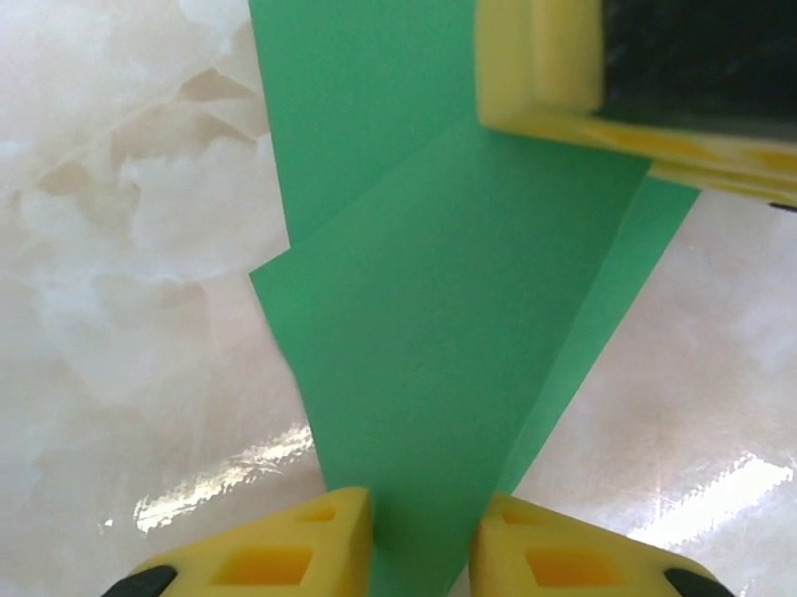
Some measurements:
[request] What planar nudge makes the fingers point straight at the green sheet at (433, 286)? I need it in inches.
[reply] Right by 0.1 inches; up by 1.5 inches.
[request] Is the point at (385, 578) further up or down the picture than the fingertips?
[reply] Down.
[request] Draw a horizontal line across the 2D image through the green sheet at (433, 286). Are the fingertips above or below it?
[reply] Below.
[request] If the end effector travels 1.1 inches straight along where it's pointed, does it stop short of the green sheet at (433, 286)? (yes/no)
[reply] No.
